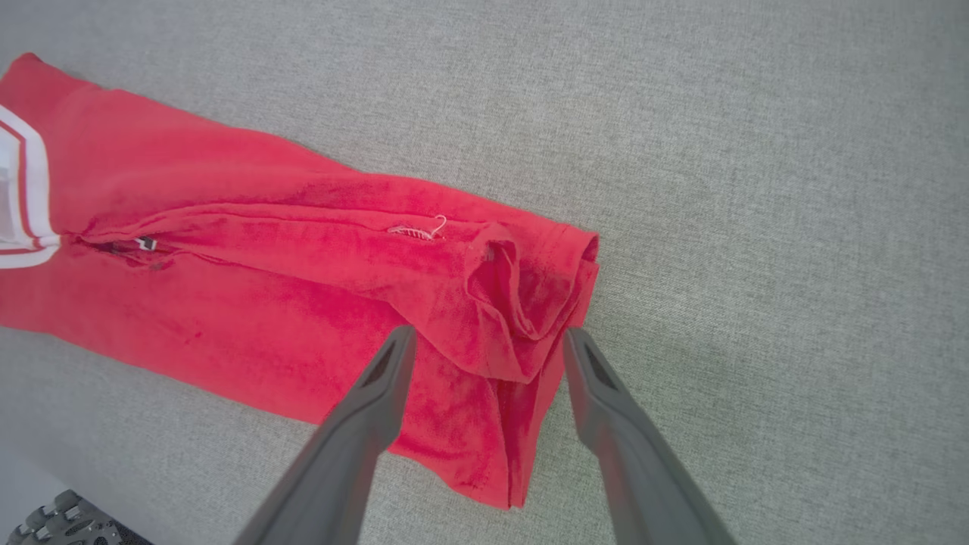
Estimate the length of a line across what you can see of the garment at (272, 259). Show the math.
Physical size ~ 13.2 cm
Endpoints: (228, 397), (307, 151)
Apparent size = sqrt((307 - 228)**2 + (397 - 151)**2) = 258 px
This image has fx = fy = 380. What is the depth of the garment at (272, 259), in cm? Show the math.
Depth = focal length * physical size / apparent size = 380 * 13.2 / 258 = 19.4 cm
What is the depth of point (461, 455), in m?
0.160
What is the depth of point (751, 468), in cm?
14.9
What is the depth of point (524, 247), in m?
0.151
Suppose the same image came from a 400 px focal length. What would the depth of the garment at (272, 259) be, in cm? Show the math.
Depth = focal length * physical size / apparent size = 400 * 13.2 / 258 = 20.5 cm
